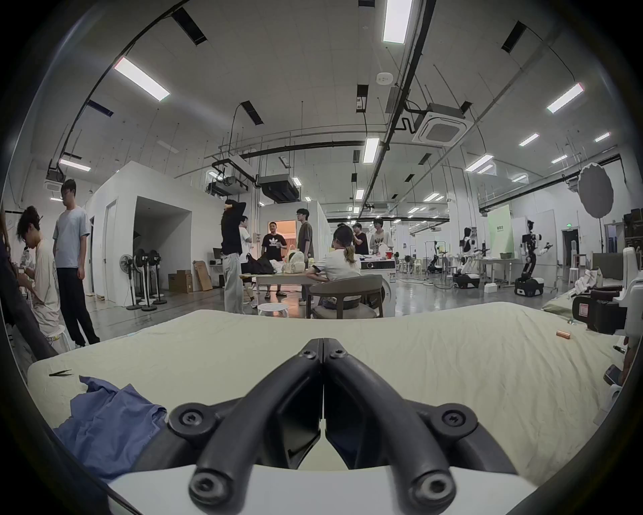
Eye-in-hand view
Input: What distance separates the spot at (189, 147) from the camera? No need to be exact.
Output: The spot at (189, 147) sits 5.4 m from the camera.
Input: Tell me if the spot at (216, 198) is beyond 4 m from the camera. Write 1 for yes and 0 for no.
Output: 1
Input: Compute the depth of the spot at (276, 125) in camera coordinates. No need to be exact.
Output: The camera sees the spot at (276, 125) at a depth of 5.2 m.
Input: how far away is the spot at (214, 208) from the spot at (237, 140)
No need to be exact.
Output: The actual distance between the spot at (237, 140) and the spot at (214, 208) is close to 2.7 m.
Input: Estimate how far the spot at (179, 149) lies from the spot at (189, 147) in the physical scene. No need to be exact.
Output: The 3D distance between the spot at (189, 147) and the spot at (179, 149) comes to 0.5 m.
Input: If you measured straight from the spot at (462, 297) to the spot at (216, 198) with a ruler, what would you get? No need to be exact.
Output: distance from the spot at (462, 297) to the spot at (216, 198) is roughly 7.6 m
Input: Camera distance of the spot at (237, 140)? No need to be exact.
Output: From the lens, the spot at (237, 140) is about 5.7 m away.
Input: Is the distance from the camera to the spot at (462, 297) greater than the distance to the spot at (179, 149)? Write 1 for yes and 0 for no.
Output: 0
